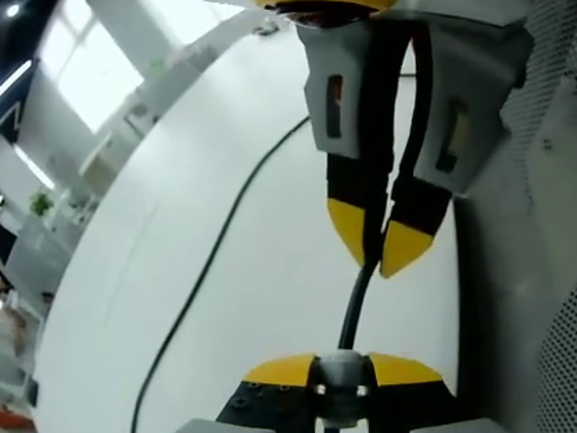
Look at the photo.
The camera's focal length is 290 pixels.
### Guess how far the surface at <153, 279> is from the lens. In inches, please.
17.0

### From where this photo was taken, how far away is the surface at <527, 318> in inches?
5.8

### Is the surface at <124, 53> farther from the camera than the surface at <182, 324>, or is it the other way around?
surface at <124, 53>

